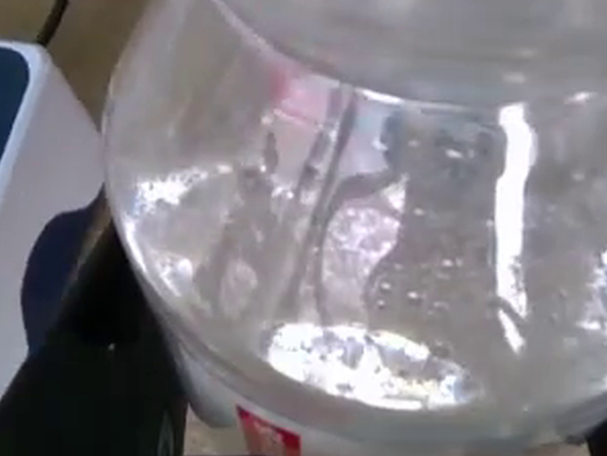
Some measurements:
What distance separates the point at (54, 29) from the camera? 11.1 inches
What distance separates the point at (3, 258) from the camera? 7.5 inches
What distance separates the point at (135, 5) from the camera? 11.3 inches
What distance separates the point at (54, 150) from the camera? 8.3 inches
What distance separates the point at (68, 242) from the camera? 9.0 inches
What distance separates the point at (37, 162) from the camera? 7.9 inches
